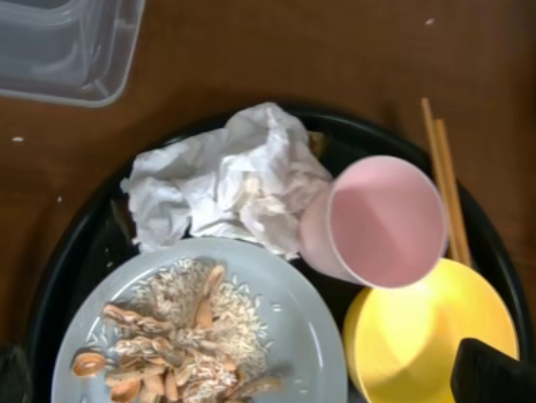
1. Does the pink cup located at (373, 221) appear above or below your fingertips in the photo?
Above.
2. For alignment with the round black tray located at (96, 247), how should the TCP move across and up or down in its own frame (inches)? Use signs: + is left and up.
3.9, -3.1
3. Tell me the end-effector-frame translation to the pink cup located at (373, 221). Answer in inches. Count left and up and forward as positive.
-3.6, -2.8, 8.1
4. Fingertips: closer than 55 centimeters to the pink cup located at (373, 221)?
Yep.
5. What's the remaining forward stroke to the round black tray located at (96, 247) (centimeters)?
18.0
